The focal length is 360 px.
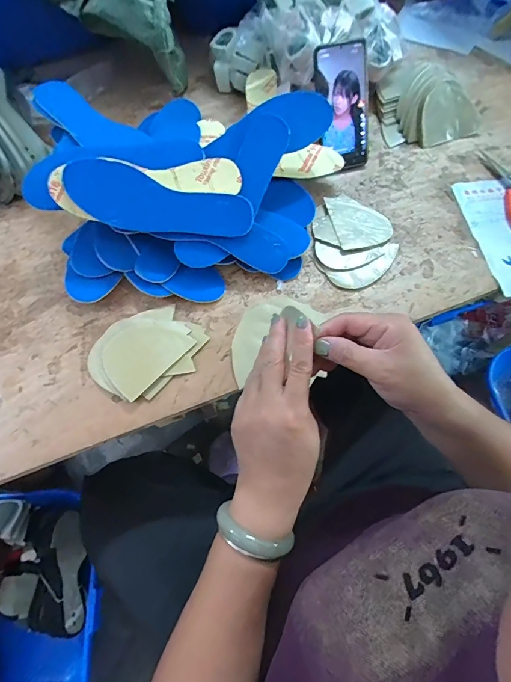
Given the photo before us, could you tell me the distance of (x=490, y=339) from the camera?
1.114 metres

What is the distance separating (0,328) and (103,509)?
0.303 m

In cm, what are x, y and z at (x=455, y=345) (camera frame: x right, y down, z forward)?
(65.6, 1.5, 116.9)

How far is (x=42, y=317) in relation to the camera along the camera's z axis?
19.21 inches

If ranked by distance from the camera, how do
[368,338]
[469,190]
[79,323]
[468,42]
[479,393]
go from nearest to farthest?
[368,338]
[79,323]
[469,190]
[468,42]
[479,393]

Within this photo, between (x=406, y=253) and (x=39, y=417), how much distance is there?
523mm

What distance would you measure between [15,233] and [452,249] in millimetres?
653

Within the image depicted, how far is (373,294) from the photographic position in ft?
1.565

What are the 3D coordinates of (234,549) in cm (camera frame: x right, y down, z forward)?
(-1.7, 17.0, 29.1)

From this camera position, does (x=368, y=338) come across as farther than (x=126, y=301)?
No

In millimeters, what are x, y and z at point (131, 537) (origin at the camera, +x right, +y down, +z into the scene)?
(-176, 279, 506)

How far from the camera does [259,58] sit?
0.644 m

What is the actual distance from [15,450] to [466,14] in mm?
1105

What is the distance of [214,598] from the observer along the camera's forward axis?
291mm

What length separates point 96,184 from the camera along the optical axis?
43.2 centimetres

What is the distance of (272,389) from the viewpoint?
0.301 metres

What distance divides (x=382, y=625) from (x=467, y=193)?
57.5 centimetres

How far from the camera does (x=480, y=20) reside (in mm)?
723

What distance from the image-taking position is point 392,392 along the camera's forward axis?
0.291m

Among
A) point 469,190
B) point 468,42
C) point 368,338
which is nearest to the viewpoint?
point 368,338

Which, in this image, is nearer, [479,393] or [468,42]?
[468,42]

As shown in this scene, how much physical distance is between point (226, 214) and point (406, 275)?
10.10 inches
